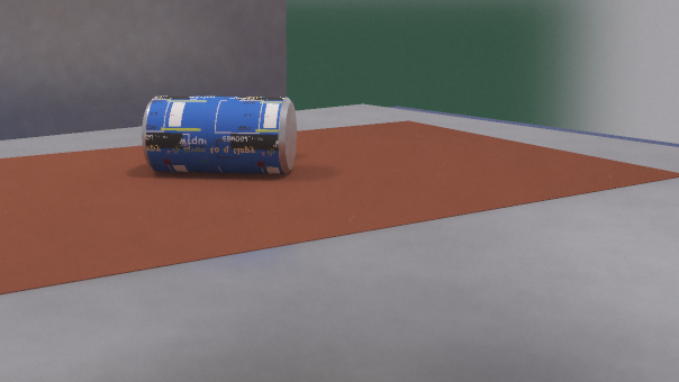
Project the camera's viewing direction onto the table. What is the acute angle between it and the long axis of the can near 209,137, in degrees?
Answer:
84 degrees
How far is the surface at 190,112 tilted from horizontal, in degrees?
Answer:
48 degrees
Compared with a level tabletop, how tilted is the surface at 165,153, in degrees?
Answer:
69 degrees
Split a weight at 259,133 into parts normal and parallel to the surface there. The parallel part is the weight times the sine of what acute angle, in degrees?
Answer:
78 degrees
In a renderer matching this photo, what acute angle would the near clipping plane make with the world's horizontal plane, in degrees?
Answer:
77 degrees
